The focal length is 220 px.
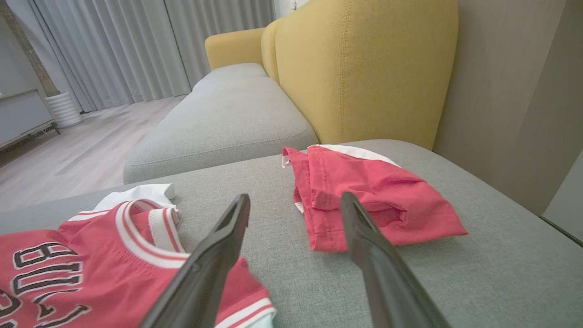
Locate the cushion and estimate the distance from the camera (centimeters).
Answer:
[389, 79], 50.4 centimeters

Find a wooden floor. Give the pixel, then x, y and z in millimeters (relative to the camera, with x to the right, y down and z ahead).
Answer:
[77,154], at (-1690, -216, 1710)

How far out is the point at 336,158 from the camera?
25.6cm

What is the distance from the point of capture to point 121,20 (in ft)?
9.206

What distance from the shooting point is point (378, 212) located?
22.2 cm

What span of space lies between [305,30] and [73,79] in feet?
13.169

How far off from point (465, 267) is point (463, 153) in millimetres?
487

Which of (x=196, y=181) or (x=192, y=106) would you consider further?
(x=192, y=106)

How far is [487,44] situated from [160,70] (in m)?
3.817

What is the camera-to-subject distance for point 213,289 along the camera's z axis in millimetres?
70

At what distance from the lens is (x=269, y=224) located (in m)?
0.265

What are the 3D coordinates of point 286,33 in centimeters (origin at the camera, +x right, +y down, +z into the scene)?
(-2.5, -66.6, 99.8)

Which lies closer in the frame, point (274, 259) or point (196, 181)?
point (274, 259)

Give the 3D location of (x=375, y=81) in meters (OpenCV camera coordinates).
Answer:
(0.189, -0.228, 0.504)

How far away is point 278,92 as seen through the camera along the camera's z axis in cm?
103.6

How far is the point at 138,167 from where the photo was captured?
591 millimetres

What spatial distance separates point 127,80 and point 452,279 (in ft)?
13.750

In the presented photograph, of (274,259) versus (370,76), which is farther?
(370,76)

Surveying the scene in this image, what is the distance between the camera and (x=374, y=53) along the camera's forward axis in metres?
0.476
